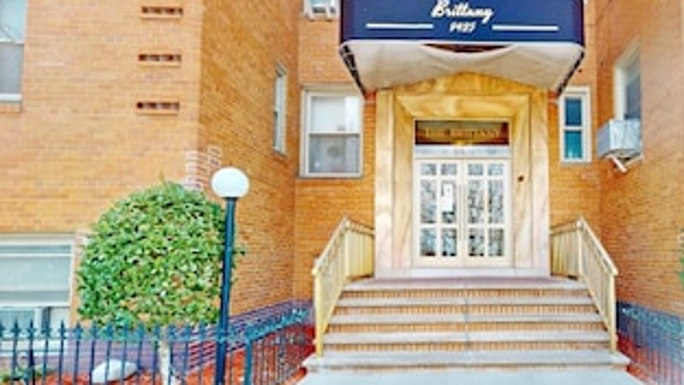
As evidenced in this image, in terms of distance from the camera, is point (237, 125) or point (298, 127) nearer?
point (237, 125)

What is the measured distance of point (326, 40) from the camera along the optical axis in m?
12.1

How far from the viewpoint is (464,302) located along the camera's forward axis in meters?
8.04

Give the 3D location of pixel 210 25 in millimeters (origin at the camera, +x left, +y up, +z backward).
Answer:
(1644, 2254, -8371)

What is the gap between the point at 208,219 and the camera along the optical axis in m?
7.08

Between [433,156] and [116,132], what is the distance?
6.06m

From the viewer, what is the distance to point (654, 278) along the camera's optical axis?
749 cm

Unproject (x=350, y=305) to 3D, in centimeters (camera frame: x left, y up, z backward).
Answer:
(-19, -166, -843)

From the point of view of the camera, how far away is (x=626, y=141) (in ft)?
27.6

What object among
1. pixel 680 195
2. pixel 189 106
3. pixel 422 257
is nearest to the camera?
pixel 680 195

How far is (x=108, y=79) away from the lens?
8298mm

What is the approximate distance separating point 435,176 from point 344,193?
1.96 metres

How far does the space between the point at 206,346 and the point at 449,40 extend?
5358mm

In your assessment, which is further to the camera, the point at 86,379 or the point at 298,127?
the point at 298,127

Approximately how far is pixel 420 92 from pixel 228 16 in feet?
13.2

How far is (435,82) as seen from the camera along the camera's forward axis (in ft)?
36.7

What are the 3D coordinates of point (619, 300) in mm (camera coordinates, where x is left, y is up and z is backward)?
(-4841, -1904, -8960)

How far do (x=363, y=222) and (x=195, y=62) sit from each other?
4691 mm

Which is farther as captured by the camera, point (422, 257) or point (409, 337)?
point (422, 257)

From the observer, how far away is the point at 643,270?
797 centimetres

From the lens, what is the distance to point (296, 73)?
1203cm

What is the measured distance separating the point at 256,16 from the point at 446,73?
3321 mm

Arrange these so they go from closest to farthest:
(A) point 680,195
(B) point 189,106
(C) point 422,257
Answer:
(A) point 680,195 < (B) point 189,106 < (C) point 422,257
